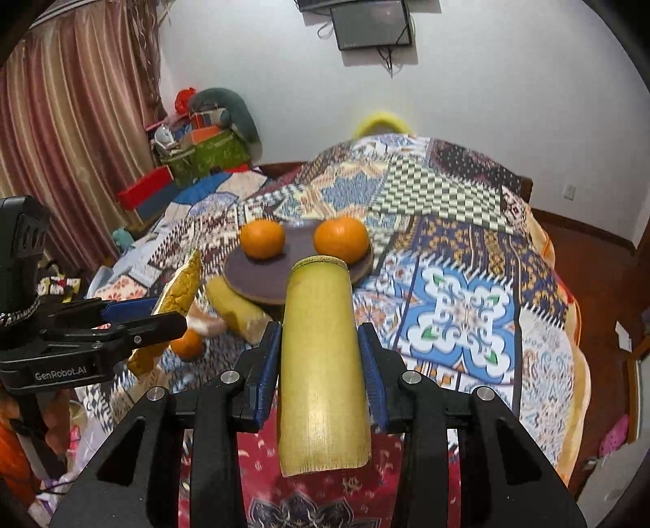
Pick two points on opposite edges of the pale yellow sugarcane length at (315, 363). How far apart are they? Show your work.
Actual size: about 3.3 cm
Opposite edges: (280, 368), (361, 358)
Apparent size = sqrt((361 - 280)^2 + (368 - 358)^2) = 82 px
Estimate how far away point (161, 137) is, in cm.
144.1
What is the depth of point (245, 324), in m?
0.236
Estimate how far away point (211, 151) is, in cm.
138.3
